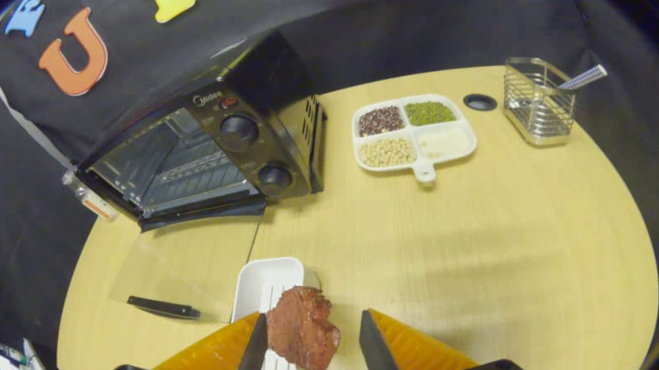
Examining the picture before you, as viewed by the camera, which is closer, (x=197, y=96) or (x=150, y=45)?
(x=197, y=96)

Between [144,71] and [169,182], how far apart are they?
1.400 feet

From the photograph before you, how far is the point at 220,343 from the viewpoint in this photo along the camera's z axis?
0.307ft

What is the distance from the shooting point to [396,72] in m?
0.578

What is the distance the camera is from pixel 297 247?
29.2cm

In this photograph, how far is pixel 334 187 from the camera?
0.337 m

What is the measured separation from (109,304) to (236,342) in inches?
18.08

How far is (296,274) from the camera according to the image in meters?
0.232

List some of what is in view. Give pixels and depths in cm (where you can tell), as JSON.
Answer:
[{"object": "table", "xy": [479, 240], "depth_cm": 23.2}, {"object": "white tray", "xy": [265, 290], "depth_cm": 23.7}, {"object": "toaster oven", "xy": [207, 149], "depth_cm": 46.5}, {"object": "meat", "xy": [302, 328]}]

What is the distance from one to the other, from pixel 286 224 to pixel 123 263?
370mm

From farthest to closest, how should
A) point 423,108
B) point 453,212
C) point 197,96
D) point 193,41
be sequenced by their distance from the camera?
1. point 193,41
2. point 423,108
3. point 453,212
4. point 197,96

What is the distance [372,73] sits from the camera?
0.584 meters

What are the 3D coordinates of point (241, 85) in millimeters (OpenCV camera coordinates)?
(-77, -105, 215)

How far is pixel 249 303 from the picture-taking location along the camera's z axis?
21.7 cm

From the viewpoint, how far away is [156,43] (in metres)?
0.467

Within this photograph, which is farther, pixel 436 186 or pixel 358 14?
pixel 358 14

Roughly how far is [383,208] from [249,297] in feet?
0.588

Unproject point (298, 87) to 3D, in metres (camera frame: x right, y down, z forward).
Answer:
(-0.042, -0.162, 0.359)
